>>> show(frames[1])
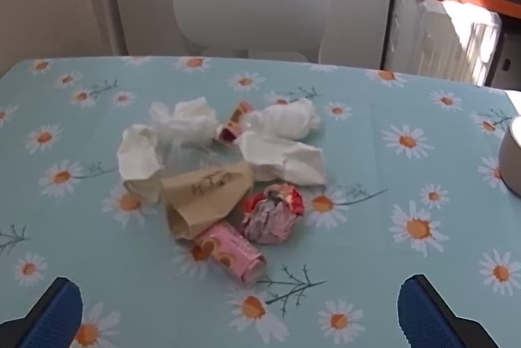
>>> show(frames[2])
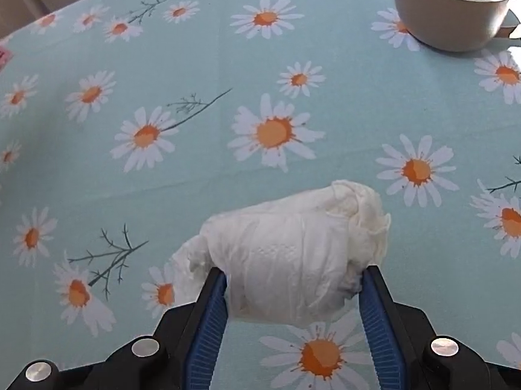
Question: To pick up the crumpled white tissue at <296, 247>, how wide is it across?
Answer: Approximately 4.5 centimeters

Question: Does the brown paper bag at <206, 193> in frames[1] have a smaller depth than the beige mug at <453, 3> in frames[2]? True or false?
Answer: False

